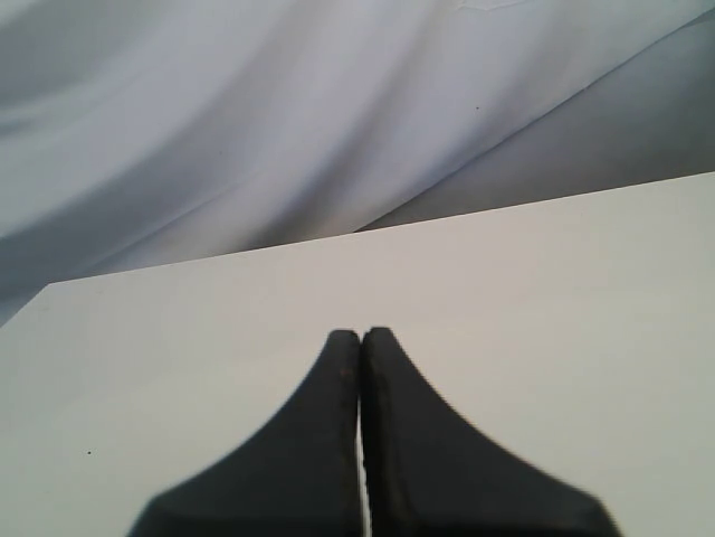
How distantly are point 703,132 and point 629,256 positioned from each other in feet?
1.82

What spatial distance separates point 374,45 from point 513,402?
0.64 metres

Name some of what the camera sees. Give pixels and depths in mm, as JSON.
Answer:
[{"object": "cloth", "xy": [280, 134], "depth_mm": 917}]

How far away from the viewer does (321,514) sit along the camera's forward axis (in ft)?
0.17

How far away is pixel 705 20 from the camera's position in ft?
2.83

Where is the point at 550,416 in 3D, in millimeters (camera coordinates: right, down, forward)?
(132, 118, 377)

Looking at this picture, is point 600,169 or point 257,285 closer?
point 257,285

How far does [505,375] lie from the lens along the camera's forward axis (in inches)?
16.60

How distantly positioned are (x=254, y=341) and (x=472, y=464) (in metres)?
0.49

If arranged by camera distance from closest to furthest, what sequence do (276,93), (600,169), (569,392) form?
(569,392)
(276,93)
(600,169)

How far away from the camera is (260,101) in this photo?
0.90 metres

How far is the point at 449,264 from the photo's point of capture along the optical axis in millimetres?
592

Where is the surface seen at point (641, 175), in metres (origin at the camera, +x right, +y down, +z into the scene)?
(0.503, -0.121, 0.977)

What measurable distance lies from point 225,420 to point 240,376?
0.173 ft

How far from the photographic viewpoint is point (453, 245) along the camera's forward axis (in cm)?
63.1

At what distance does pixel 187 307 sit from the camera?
2.073 ft

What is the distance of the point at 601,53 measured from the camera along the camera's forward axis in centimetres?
88.8

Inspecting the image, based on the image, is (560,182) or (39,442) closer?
(39,442)
